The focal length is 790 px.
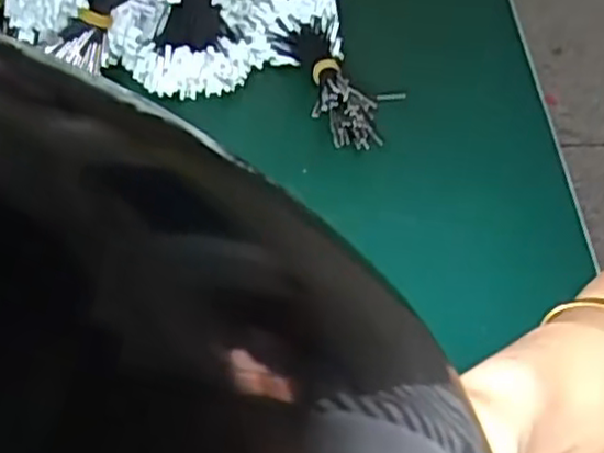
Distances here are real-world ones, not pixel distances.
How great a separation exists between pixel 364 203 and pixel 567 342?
190 mm

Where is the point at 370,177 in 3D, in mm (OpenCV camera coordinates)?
(37, -26, 429)

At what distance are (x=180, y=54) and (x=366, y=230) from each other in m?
0.136

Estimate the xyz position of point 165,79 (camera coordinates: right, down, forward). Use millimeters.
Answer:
(-73, -77, 426)

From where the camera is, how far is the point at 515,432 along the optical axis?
0.693ft

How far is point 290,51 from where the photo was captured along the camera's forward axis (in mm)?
445

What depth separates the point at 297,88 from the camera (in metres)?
0.439

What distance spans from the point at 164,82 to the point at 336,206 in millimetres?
113

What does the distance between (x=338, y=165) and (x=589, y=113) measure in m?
1.285

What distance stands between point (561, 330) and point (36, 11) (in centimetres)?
29.8

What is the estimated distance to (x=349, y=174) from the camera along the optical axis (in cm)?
42.4

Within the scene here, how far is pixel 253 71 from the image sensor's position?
457mm

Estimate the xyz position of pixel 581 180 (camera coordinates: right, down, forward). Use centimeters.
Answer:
(50.8, -8.1, 145.4)

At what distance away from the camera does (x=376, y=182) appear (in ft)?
1.418

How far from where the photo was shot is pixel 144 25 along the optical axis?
0.447 m

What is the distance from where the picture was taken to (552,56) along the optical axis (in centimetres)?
163.9

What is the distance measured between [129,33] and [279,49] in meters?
0.081

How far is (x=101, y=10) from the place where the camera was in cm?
40.8
